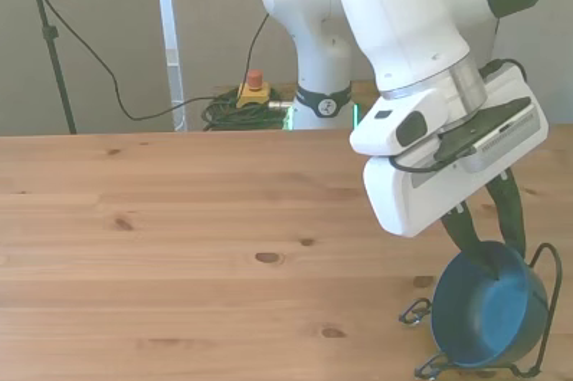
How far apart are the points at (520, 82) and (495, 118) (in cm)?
4.3
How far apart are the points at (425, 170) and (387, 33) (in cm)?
12.8
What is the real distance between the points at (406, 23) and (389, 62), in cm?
3.8
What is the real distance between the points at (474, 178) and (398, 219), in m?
0.091
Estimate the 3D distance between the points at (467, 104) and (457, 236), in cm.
13.4
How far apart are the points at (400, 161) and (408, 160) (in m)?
0.007
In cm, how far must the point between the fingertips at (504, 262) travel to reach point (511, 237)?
2.6
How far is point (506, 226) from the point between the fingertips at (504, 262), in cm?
3.6
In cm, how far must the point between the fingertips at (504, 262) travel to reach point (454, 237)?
6.7
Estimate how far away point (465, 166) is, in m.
0.524
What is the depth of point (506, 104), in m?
0.539
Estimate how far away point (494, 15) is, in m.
0.534
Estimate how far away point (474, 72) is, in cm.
49.4
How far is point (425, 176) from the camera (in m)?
0.510
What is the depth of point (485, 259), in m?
0.549
